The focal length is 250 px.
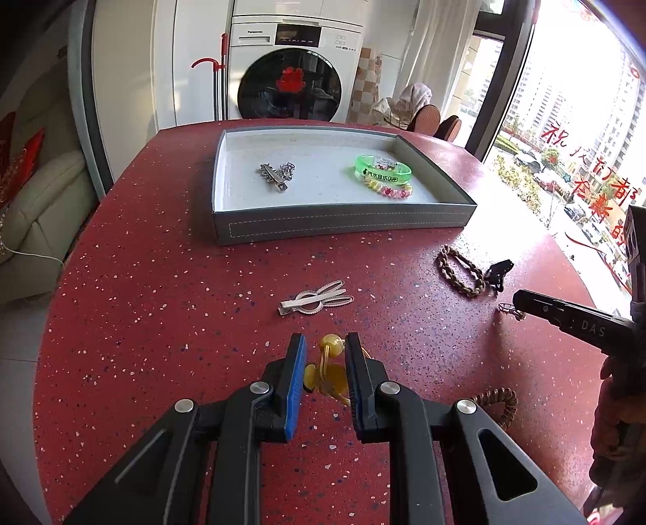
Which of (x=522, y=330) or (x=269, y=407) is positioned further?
(x=522, y=330)

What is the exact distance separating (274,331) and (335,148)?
312 mm

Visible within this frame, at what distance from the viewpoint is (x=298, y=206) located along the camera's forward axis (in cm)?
19.1

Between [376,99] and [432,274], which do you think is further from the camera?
[376,99]

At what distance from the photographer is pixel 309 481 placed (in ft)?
0.342

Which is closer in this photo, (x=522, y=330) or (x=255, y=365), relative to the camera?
(x=255, y=365)

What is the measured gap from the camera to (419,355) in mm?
165

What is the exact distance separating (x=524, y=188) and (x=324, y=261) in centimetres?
484.0

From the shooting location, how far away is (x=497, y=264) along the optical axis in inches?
8.48

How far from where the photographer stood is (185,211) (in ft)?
0.739

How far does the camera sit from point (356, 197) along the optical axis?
26.8 cm

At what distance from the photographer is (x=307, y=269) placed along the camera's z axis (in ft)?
0.656

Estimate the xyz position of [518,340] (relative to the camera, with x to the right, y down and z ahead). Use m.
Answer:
(0.188, 0.063, 0.184)

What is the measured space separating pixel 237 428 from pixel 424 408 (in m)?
0.053

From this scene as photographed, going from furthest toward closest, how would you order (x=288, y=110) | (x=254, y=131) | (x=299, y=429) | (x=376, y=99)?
(x=376, y=99) > (x=288, y=110) > (x=254, y=131) > (x=299, y=429)

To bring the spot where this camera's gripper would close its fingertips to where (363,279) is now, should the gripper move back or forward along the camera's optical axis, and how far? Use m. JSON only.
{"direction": "forward", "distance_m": 0.071}

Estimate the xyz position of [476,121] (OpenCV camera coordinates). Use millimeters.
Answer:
(682, -701, 812)

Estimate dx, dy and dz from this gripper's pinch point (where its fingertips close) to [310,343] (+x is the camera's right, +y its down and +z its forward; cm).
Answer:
(-1.0, 1.0, 3.1)

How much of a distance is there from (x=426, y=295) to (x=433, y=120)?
2.902 feet

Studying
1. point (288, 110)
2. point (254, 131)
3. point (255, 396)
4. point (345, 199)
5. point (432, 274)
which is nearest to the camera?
point (255, 396)

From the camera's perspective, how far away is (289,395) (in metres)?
0.071

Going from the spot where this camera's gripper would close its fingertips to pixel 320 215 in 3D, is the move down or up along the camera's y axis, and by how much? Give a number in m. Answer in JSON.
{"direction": "up", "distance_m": 0.086}

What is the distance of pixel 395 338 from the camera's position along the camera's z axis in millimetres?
172

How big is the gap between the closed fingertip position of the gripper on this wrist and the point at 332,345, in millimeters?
10

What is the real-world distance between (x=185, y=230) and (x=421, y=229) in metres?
0.245

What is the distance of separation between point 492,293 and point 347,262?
6.20 inches

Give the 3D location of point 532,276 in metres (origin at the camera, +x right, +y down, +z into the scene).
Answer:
(0.278, 0.000, 0.251)
